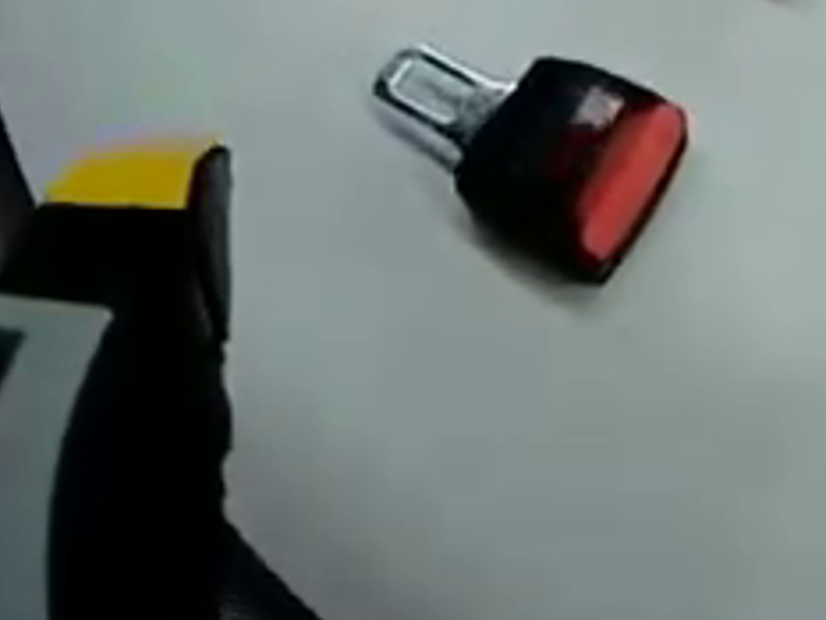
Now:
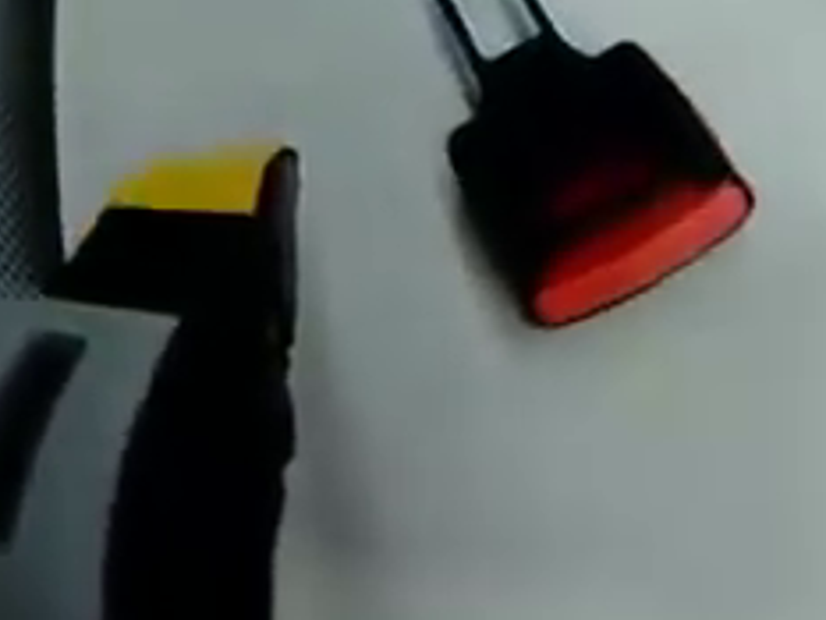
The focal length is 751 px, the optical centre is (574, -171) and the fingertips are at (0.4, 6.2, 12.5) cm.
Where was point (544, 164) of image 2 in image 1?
[530, 154]
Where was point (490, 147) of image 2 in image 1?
[482, 157]
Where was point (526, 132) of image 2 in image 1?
[502, 133]
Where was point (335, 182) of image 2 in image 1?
[376, 264]
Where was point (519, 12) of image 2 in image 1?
[451, 84]
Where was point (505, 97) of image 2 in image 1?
[474, 123]
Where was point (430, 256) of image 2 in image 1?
[477, 276]
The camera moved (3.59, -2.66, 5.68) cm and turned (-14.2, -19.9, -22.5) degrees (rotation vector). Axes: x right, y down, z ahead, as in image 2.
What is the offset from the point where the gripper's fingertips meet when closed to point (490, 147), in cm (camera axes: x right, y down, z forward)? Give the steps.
Match in image 1: (482, 157)
Lens distortion: large, but it has little effect on this depth
Corrected for the turn = (482, 157) rotated by (14.2, 19.9, 22.5) degrees = (662, -51)
Shift in y = -51 - 147 = -198 px
Pixels from centre = -51 - (-171) = 120 px
Depth = (focal length * move down - pixels from centre * move ahead) / shift = (751 * (-2.66) - 120 * 5.68) / (-198) = (-1997.66 - 681.6) / (-198) = -2679.26 / (-198) = 13.5 cm
Right of the camera ≈ -1.6 cm
Down from the camera ≈ 6.1 cm
From the fingertips = (right, down, depth) - fingertips = (-1.6, 6.1, 13.5) - (0.4, 6.2, 12.5) = (-2.0, -0.1, 1.0) cm
Would closing now pinch that exact spot? maybe
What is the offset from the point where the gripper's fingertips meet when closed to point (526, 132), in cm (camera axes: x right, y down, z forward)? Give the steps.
Match in image 1: (502, 133)
Lens distortion: large, but it has little effect on this depth
Corrected for the turn = (502, 133) rotated by (14.2, 19.9, 22.5) degrees = (687, -61)
Shift in y = -61 - 132 = -193 px
Pixels from centre = -61 - (-171) = 110 px
Depth = (focal length * move down - pixels from centre * move ahead) / shift = (751 * (-2.66) - 110 * 5.68) / (-193) = (-1997.66 - 624.8) / (-193) = -2622.46 / (-193) = 13.6 cm
Right of the camera ≈ -0.9 cm
Down from the camera ≈ 5.9 cm
From the fingertips = (right, down, depth) - fingertips = (-0.9, 5.9, 13.6) - (0.4, 6.2, 12.5) = (-1.3, -0.3, 1.1) cm
Would closing now pinch that exact spot? maybe
